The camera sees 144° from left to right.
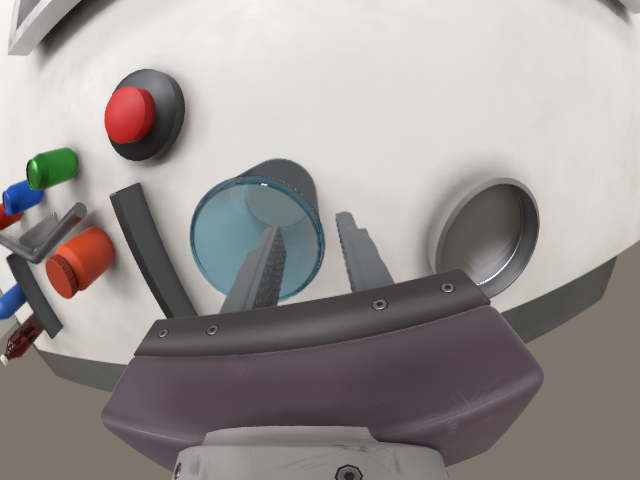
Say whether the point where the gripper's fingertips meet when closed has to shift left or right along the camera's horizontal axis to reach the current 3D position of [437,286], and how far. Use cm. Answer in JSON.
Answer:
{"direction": "right", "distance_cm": 4.1}

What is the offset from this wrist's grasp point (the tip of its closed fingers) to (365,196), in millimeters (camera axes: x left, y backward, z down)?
(-62, -114, -48)

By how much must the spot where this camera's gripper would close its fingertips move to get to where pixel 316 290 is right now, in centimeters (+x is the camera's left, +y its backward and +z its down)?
(-0.2, -16.8, 7.5)

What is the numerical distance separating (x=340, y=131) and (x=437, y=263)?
198 millimetres

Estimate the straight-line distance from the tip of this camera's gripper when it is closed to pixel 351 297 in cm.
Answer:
11.5

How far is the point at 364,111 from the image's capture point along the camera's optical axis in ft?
0.848

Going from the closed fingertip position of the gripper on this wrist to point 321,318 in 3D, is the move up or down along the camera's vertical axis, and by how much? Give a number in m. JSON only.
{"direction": "down", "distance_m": 0.026}

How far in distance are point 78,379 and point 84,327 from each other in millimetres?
3489

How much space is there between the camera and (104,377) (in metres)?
1.797

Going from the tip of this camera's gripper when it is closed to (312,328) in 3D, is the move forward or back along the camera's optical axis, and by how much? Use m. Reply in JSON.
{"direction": "back", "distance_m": 0.121}

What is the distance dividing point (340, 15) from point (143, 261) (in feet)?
1.238

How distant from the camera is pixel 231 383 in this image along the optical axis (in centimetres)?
5.0

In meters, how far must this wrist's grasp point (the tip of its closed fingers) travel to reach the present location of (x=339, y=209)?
0.128

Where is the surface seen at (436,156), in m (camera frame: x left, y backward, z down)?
(-0.143, -0.280, -0.103)

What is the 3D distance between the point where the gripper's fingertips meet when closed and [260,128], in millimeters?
156

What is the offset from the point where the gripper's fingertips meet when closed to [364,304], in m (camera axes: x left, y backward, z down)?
(-0.020, 0.116, 0.022)

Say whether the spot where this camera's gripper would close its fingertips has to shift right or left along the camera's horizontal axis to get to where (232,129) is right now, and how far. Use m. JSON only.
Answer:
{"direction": "left", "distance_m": 0.093}

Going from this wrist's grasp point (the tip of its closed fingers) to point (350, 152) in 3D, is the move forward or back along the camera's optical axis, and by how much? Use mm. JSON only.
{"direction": "forward", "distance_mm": 92}

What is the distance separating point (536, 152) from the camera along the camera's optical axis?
0.272 metres

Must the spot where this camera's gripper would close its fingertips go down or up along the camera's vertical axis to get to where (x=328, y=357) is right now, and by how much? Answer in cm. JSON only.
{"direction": "down", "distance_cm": 3.1}
